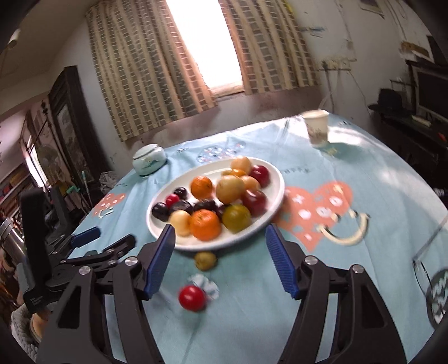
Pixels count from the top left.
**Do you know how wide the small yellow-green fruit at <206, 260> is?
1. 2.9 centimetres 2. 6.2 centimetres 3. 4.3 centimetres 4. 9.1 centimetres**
1

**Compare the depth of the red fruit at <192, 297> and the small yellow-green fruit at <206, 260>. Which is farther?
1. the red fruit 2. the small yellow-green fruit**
2

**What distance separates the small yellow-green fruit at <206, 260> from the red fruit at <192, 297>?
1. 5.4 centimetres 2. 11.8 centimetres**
1

